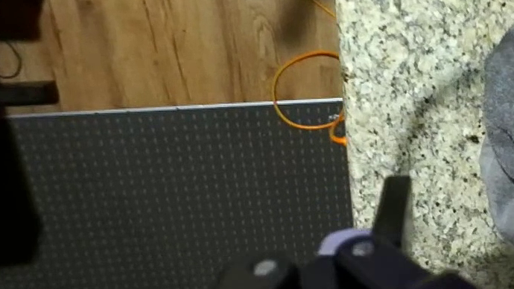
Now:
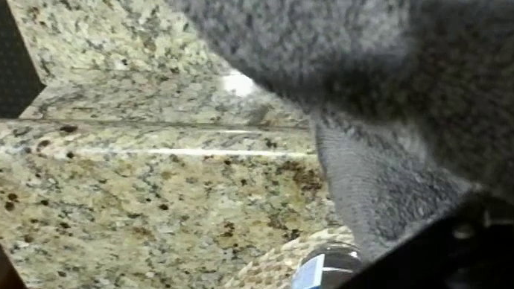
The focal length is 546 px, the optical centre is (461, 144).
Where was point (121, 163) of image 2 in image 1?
out of view
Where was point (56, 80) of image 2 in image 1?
hidden
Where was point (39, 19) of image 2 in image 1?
hidden
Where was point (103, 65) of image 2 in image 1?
hidden
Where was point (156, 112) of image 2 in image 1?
out of view
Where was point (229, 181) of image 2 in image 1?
out of view
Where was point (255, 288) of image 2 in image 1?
out of view
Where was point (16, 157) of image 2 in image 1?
out of view
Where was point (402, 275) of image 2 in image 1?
on the gripper
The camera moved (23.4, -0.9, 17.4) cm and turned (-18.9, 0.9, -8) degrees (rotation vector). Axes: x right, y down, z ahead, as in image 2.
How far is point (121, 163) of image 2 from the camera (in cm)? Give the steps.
In image 1: out of view, so can't triangulate
Depth by eye: about 39.1 cm
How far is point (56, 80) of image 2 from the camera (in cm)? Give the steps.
In image 1: hidden, so can't triangulate
Depth by eye: about 45.1 cm
